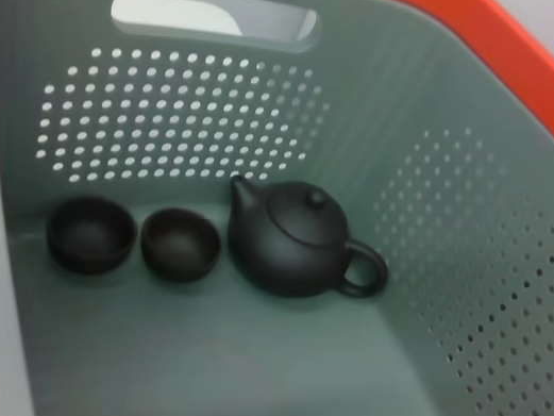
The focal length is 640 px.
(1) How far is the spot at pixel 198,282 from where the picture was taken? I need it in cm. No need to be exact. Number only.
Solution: 39
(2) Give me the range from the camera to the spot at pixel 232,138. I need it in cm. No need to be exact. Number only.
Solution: 39
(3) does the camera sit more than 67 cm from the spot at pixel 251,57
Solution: no
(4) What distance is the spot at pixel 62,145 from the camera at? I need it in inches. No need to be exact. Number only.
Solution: 13
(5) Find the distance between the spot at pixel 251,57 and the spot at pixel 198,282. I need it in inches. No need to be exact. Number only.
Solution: 5
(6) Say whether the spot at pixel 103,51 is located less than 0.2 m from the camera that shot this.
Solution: no
